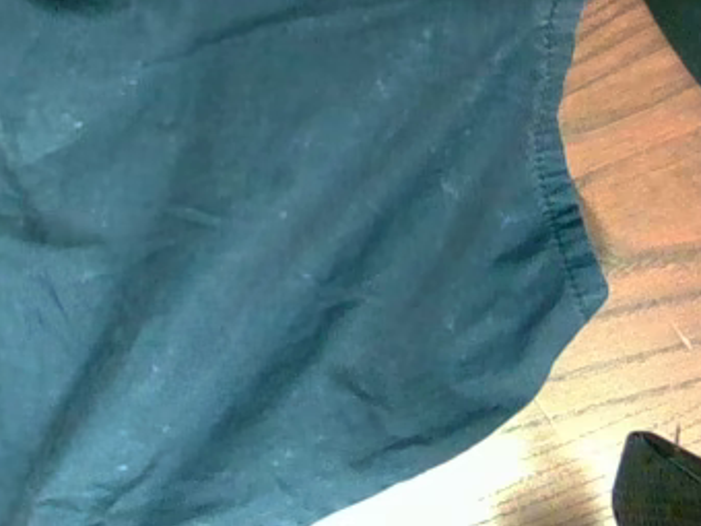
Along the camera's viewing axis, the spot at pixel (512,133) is 25.7cm out.
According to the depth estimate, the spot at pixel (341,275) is 25.7cm from the camera.
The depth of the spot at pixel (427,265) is 26.1cm.
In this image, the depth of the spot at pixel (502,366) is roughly 26.6cm.
